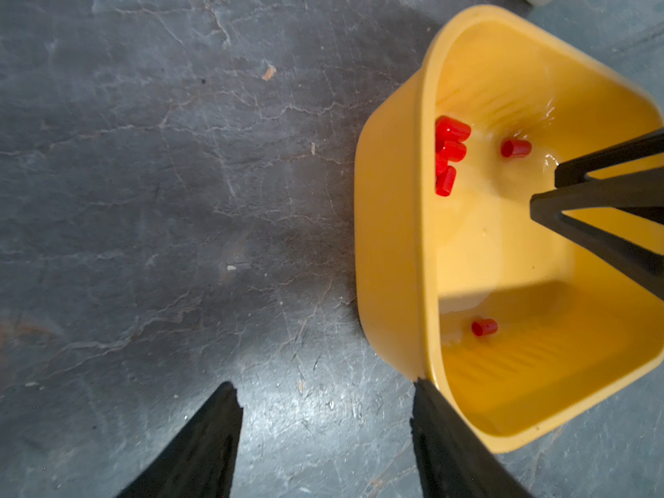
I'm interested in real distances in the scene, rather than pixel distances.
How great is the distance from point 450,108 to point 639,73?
0.39 m

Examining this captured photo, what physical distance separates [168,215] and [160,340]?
48 millimetres

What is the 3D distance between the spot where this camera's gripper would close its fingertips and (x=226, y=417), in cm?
3.1

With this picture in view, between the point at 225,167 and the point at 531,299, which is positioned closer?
the point at 225,167

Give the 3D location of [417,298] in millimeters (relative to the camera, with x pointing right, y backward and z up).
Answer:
(30, -99, -16)

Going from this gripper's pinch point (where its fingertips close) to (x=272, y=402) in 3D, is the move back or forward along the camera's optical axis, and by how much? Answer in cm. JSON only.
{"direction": "forward", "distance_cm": 3.7}

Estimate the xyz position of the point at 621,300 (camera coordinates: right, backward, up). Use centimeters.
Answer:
(20.4, -20.7, -3.4)

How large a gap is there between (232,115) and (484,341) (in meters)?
0.20

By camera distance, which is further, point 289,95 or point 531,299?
point 531,299

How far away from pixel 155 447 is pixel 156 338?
4.1cm

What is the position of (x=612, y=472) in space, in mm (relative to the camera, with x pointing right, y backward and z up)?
(289, -307, -217)

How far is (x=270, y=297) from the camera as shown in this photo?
13.3 cm

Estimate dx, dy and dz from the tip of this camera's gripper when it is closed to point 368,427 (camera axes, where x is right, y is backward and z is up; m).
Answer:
(0.024, -0.064, -0.046)

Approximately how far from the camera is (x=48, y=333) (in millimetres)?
95

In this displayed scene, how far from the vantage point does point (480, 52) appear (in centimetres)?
12.7

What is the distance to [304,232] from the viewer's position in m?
0.14

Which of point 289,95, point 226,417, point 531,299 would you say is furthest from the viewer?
point 531,299

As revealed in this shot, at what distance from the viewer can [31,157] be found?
0.09 m

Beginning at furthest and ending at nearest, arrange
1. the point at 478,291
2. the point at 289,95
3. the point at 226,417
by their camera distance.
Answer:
the point at 478,291, the point at 289,95, the point at 226,417

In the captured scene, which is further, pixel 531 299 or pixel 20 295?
pixel 531 299

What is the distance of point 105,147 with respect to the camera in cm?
10.3

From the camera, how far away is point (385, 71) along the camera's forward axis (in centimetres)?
16.5

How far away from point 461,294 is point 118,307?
189mm

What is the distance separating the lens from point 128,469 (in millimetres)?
107

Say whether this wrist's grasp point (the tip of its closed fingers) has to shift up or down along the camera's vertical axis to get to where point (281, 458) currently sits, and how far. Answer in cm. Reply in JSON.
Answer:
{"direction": "down", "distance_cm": 4.7}

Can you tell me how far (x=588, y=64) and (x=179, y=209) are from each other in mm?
207

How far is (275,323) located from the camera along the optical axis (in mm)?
134
